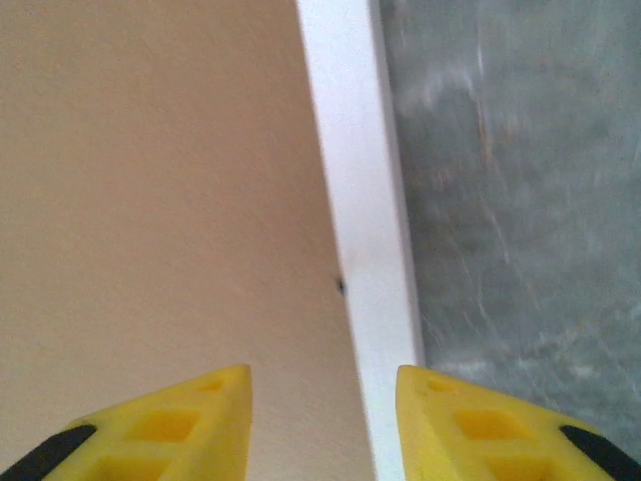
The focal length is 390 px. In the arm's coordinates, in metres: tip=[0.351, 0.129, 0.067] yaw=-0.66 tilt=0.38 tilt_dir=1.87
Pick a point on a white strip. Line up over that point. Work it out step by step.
White strip: pixel (355, 201)
Where the gripper would land: (364, 311)
Error right in the picture ≈ -0.004 m
Error up in the picture ≈ 0.038 m
Picture right, in the arm's axes = (cos(yaw), sin(yaw)) = (cos(-0.66), sin(-0.66)) = (0.790, -0.613)
Picture up, in the arm's axes = (-sin(yaw), cos(yaw)) = (0.613, 0.790)
Move = error right · picture right + error up · picture up = -0.004 · (0.790, -0.613) + 0.038 · (0.613, 0.790) = (0.020, 0.032) m
Target = tip + move = (0.351, 0.129) + (0.020, 0.032) = (0.371, 0.161) m
Distance to move = √(0.020² + 0.032²) = 0.038 m
Already lined up (within 0.02 m)? 0.038 ≥ 0.02, so no
